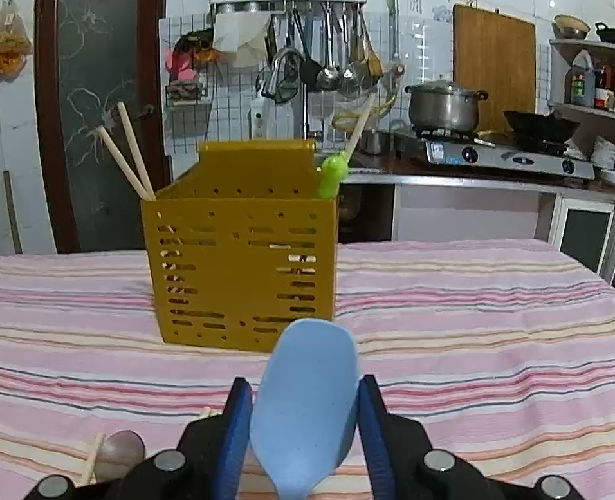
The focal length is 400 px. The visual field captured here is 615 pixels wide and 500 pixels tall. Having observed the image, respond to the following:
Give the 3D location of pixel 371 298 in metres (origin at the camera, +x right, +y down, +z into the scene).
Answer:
(0.064, 0.049, 0.394)

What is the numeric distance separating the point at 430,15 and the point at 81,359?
1.722 meters

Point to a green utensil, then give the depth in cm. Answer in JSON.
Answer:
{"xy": [333, 173], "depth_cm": 26.4}

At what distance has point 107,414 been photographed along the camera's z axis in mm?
239

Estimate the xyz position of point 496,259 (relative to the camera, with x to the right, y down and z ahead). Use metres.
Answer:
(0.246, 0.009, 0.477)

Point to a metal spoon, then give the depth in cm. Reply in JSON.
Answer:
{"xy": [124, 446], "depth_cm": 20.3}

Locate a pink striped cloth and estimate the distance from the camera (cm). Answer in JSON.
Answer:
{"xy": [526, 350], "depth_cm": 29.8}

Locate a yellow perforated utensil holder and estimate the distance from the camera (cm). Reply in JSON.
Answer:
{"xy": [246, 273], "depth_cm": 30.0}

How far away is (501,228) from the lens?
47.96 inches

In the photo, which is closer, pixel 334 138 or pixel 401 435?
pixel 401 435

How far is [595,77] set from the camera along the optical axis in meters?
1.336

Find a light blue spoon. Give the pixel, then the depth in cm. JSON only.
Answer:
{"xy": [305, 414], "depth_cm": 10.5}

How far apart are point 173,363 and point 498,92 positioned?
1.741 metres

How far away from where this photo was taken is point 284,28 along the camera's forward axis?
136.8 cm

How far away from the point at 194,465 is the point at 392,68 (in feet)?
5.248

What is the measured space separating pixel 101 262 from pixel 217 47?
3.549 feet

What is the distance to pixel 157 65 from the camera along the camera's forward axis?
1428mm

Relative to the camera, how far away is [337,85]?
138.9 cm

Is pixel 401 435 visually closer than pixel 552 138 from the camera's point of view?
Yes

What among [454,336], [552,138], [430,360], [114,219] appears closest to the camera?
[430,360]

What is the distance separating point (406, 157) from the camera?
1.324m

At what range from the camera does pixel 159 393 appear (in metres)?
0.264
